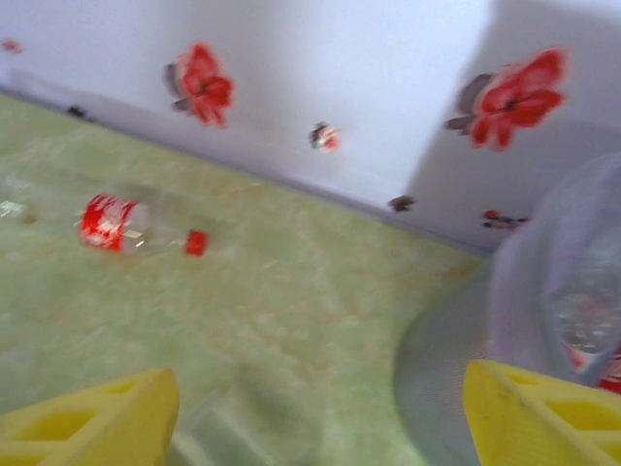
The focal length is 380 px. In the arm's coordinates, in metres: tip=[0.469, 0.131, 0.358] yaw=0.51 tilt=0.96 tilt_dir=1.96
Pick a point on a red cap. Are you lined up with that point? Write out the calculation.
Red cap: pixel (196, 243)
Spot straight below the gripper: (266, 432)
Offset right in the image ~ -0.089 m
Offset up in the image ~ 0.191 m
Image right, in the arm's axes = (cos(yaw), sin(yaw)) = (cos(0.51), sin(0.51)) = (0.873, 0.488)
Image up, in the arm's axes = (-sin(yaw), cos(yaw)) = (-0.488, 0.873)
Move = offset right * image right + offset up * image up = -0.089 * (0.873, 0.488) + 0.191 * (-0.488, 0.873) = (-0.171, 0.123) m
New position = tip + move = (0.469, 0.131) + (-0.171, 0.123) = (0.298, 0.254) m
Length of the move = sqrt((-0.171)**2 + 0.123**2) = 0.211 m
Lined up (within 0.02 m)? 0.211 >= 0.02, so no
